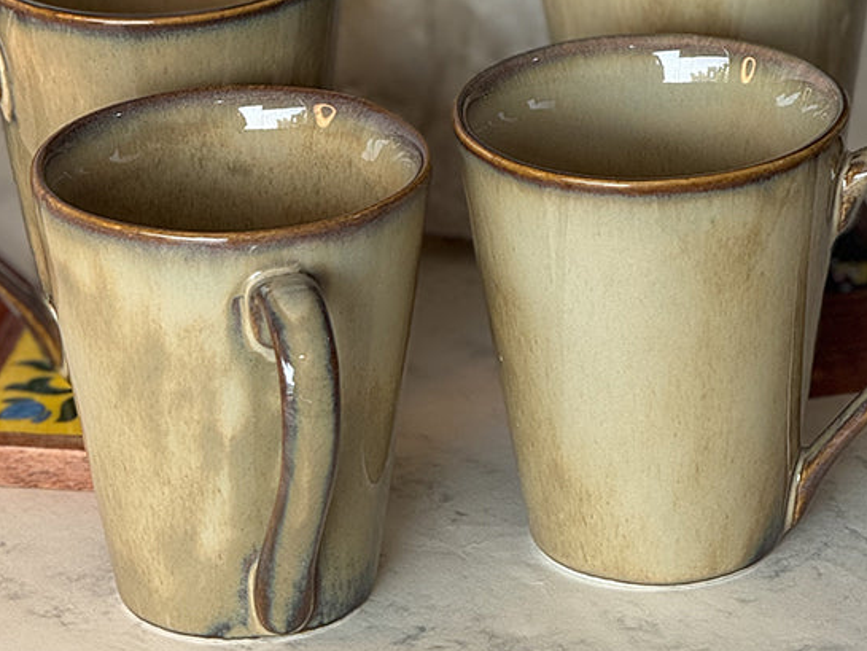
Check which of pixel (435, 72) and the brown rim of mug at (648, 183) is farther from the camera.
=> pixel (435, 72)
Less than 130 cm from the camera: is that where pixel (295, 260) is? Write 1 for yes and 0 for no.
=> 1
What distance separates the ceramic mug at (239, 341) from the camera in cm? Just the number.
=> 78.4
